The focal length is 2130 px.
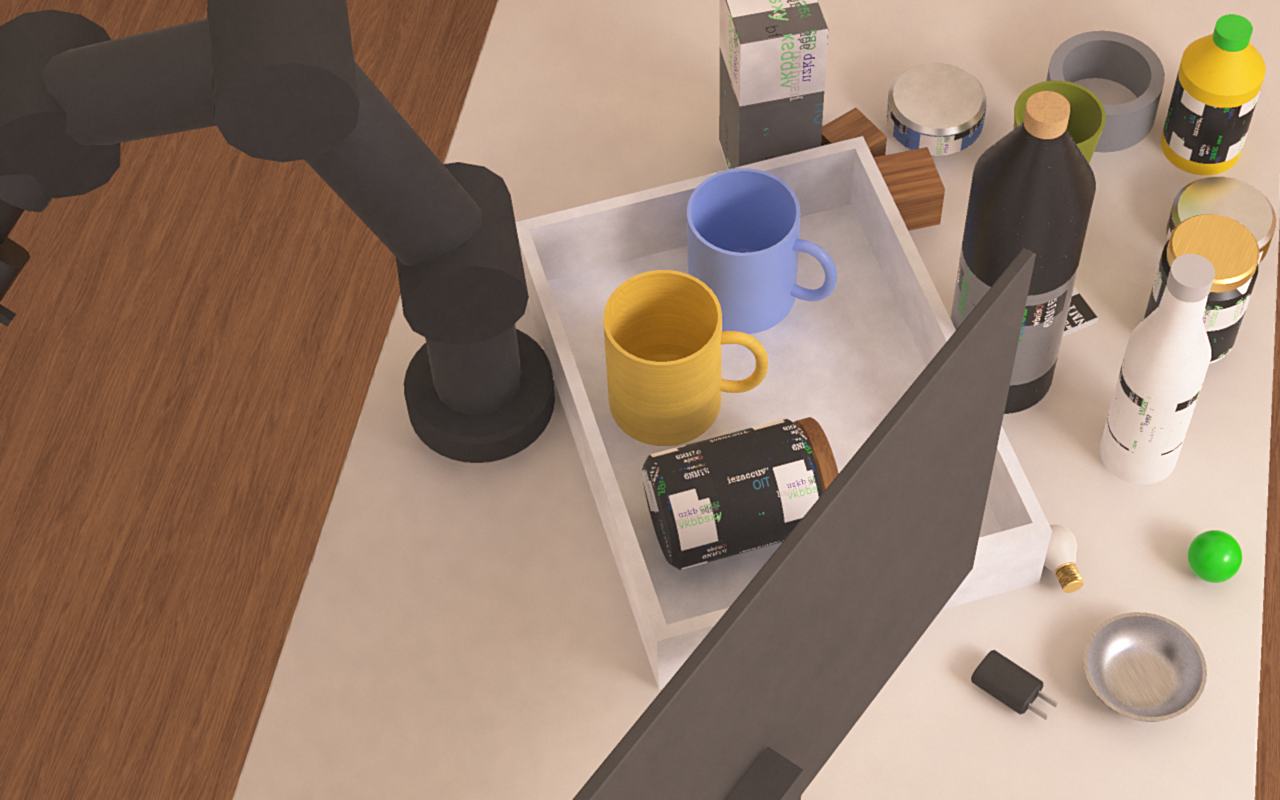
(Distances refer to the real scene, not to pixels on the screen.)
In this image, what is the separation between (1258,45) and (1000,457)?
1.854 feet

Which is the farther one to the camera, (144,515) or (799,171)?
(144,515)

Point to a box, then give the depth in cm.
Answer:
(770, 78), 171.0 cm

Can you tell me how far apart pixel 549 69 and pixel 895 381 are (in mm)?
454

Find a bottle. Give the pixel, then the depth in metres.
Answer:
(1160, 379), 1.545 metres

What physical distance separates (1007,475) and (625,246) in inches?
15.36

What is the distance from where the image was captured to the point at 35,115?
1457 millimetres

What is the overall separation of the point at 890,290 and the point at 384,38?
1605 mm

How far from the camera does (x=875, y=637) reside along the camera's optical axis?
4.371 ft

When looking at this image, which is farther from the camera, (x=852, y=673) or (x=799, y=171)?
(x=799, y=171)

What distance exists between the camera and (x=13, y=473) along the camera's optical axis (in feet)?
9.08

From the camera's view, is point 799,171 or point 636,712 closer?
point 636,712

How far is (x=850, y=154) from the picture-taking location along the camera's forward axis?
1767 millimetres

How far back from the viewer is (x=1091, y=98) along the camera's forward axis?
1.76 m

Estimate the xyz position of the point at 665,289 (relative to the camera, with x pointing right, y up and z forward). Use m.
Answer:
(0.020, 0.086, 1.662)

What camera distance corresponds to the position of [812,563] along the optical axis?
112.4 cm

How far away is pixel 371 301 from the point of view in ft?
9.55

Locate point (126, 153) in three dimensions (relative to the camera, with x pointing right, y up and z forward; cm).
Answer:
(-74.0, 35.5, 307.6)

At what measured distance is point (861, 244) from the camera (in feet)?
5.89
